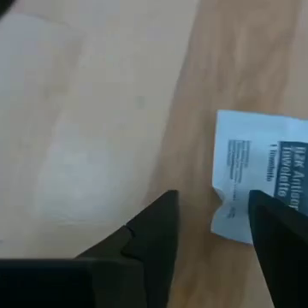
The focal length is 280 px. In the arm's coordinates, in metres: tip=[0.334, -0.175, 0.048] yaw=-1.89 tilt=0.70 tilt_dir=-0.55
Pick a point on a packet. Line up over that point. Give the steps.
Packet: pixel (283, 185)
Going straight down, the gripper lands at: (206, 210)
Offset right in the picture ≈ 0.032 m
Offset up in the picture ≈ 0.009 m
Picture right, in the arm's axes = (cos(yaw), sin(yaw)) = (cos(-1.89), sin(-1.89)) = (-0.314, -0.949)
Picture up, in the arm's axes = (-sin(yaw), cos(yaw)) = (0.949, -0.314)
Move = offset right * picture right + offset up * picture up = 0.032 * (-0.314, -0.949) + 0.009 * (0.949, -0.314) = (-0.002, -0.033) m
Target = tip + move = (0.334, -0.175) + (-0.002, -0.033) = (0.332, -0.208) m
Distance to move = sqrt((-0.002)^2 + (-0.033)^2) = 0.033 m
Already lined up (within 0.02 m)? 0.033 >= 0.02, so no
